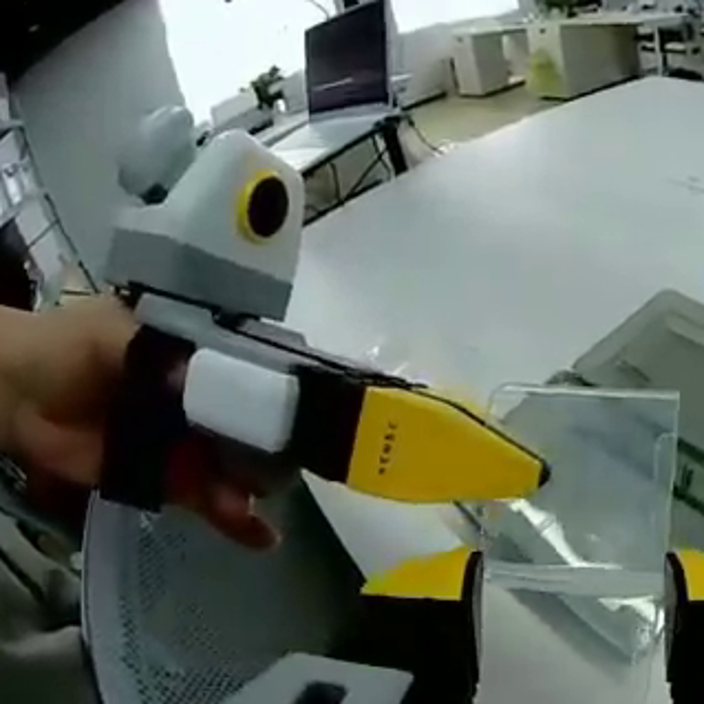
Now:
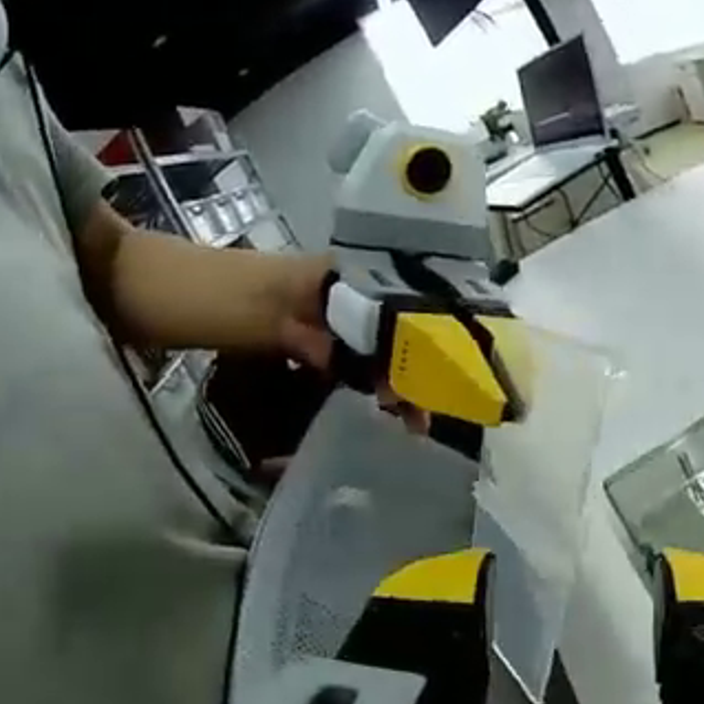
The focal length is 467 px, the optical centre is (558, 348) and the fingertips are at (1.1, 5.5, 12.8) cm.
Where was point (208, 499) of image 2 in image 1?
[23, 572]
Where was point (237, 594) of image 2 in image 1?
[90, 676]
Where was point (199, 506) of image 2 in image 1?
[19, 588]
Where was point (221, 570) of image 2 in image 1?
[59, 670]
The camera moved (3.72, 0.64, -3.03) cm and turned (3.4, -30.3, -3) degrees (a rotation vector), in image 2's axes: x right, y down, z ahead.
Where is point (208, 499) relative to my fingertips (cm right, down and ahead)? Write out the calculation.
Match in image 1: (23, 572)
Lens distortion: too large to triangulate
Depth: about 21.5 cm
Right of the camera: about -21.5 cm
Down from the camera: about 9.3 cm
Offset = (right, down, depth) - fingertips = (-21.5, 9.3, 21.5) - (1.1, 5.5, 12.8) = (-22.6, 3.8, 8.7) cm
Between the fingers? no
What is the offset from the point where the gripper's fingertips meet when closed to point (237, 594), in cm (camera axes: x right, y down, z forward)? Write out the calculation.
Match in image 1: (90, 676)
Lens distortion: too large to triangulate
Depth: about 18.7 cm
Right of the camera: about -18.0 cm
Down from the camera: about 13.8 cm
Offset = (right, down, depth) - fingertips = (-18.0, 13.8, 18.7) - (1.1, 5.5, 12.8) = (-19.1, 8.3, 5.9) cm
Between the fingers? no
